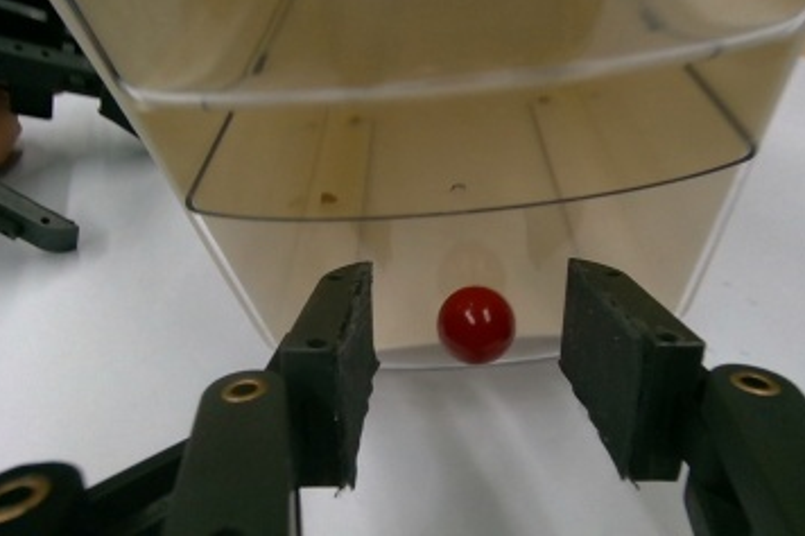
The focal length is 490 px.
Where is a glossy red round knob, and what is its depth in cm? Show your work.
Position in the image: (473, 322)
Opposite edges: (437, 325), (514, 325)
Size in the image = 514 − 437 = 77 px
Physical size ≈ 1.6 cm
Depth = focal length × physical size ÷ size in the image = 490 × 1.6 ÷ 77 = 10.2 cm
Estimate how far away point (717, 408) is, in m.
0.065
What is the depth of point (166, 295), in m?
0.202
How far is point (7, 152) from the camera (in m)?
0.269
